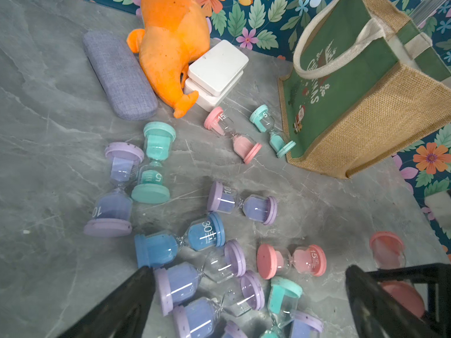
Would you say the canvas bag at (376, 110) is less than 100 mm from the gripper's fingertips? Answer yes or no.
No.

